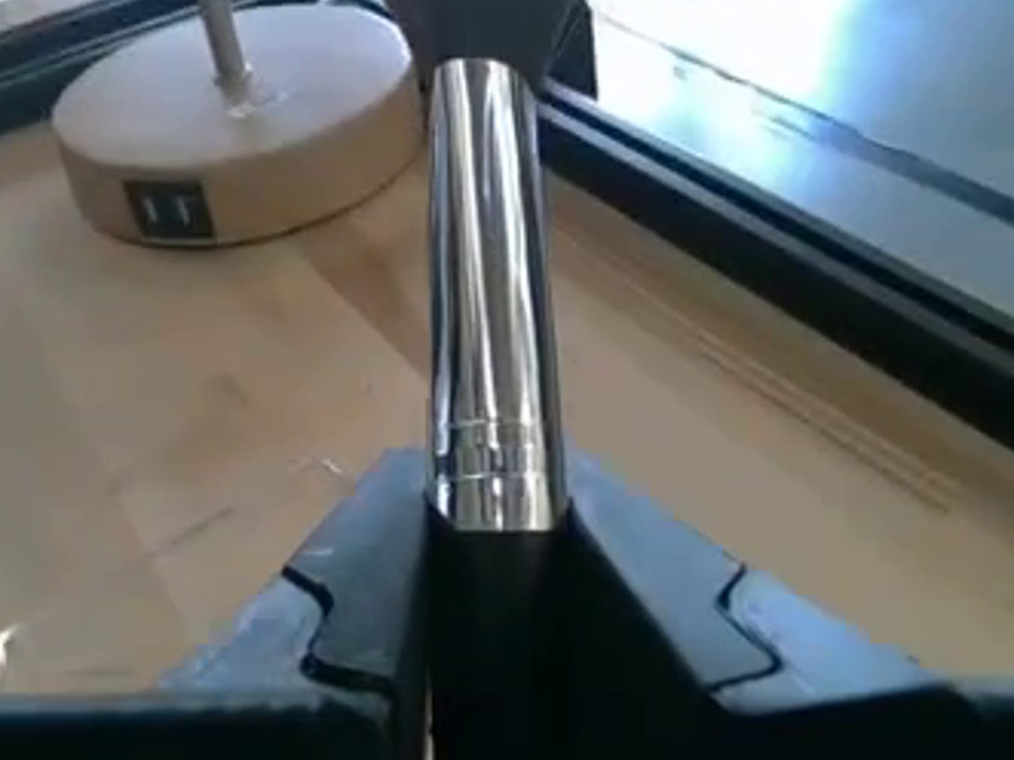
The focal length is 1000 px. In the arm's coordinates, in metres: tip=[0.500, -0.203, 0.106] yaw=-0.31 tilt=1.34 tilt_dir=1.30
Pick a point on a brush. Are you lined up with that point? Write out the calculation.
Brush: pixel (494, 249)
Going straight down, the gripper lands at: (495, 485)
Gap right in the picture ≈ 0.004 m
Gap up in the picture ≈ 0.005 m
Picture right, in the arm's axes = (cos(yaw), sin(yaw)) = (cos(-0.31), sin(-0.31)) = (0.952, -0.305)
Picture up, in the arm's axes = (-sin(yaw), cos(yaw)) = (0.305, 0.952)
Move = gap right × picture right + gap up × picture up = 0.004 × (0.952, -0.305) + 0.005 × (0.305, 0.952) = (0.005, 0.004) m
New position = tip + move = (0.500, -0.203) + (0.005, 0.004) = (0.505, -0.199) m
Length of the move = √(0.005² + 0.004²) = 0.006 m
Lined up (within 0.02 m)? 0.006 < 0.02, so yes
